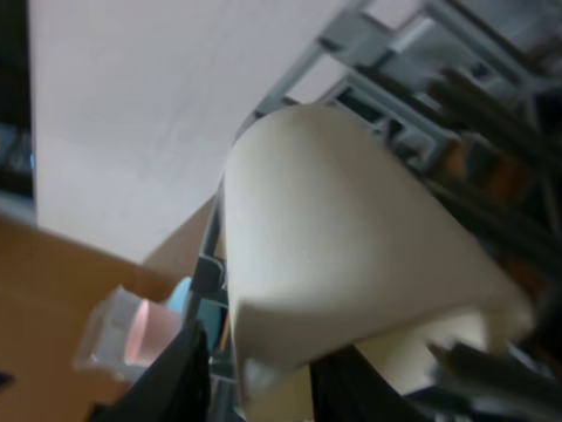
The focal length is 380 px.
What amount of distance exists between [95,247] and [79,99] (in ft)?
2.620

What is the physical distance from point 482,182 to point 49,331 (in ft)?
4.226

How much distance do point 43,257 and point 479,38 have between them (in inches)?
52.53

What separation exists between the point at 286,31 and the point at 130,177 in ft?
1.634

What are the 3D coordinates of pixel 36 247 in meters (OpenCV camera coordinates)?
(-0.795, 0.120, 1.174)

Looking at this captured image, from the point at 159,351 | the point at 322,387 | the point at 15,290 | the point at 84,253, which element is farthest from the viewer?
the point at 84,253

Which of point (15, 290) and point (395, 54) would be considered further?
point (15, 290)

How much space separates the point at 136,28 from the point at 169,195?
1.341 feet

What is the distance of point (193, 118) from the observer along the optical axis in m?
0.572

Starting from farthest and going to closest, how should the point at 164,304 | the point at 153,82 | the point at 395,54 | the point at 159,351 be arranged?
1. the point at 164,304
2. the point at 153,82
3. the point at 159,351
4. the point at 395,54

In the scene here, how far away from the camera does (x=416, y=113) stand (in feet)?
0.776

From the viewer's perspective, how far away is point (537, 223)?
0.176 meters

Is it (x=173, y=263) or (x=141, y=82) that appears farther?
(x=173, y=263)

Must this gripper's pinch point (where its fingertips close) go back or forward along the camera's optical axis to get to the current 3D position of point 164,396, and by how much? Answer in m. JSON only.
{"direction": "back", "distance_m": 0.037}

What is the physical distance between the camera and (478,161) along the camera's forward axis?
0.736ft

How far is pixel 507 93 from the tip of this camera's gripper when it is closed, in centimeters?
20.7

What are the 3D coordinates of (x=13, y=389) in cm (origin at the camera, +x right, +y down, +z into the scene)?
(-77.2, 51.6, 103.2)

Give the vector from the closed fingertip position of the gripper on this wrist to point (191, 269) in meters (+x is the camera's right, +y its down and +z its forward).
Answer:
(-0.159, 0.073, 0.599)

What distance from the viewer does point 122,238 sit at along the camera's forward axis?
111.4 cm

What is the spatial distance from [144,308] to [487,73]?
0.409 m

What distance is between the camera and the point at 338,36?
263mm

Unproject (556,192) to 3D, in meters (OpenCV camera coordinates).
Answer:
(0.120, -0.008, 0.174)

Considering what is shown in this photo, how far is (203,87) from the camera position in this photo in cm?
51.2

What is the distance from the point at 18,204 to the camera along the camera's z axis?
1148 millimetres

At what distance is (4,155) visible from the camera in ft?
2.961

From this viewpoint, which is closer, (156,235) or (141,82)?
(141,82)

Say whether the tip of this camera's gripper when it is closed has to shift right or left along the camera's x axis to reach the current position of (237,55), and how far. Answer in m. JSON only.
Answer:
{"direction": "left", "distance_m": 0.046}
